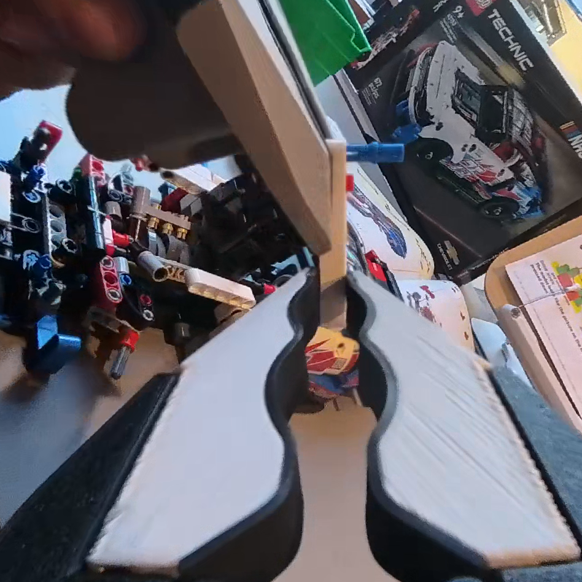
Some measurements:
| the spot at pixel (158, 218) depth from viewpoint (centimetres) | 25 |
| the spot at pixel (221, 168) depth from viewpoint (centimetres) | 39 |
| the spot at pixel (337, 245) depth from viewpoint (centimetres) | 14 |
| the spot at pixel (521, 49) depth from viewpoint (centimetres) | 70 |
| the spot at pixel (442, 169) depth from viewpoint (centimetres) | 75 |
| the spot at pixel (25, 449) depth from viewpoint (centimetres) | 18 |
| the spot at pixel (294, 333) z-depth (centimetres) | 11 |
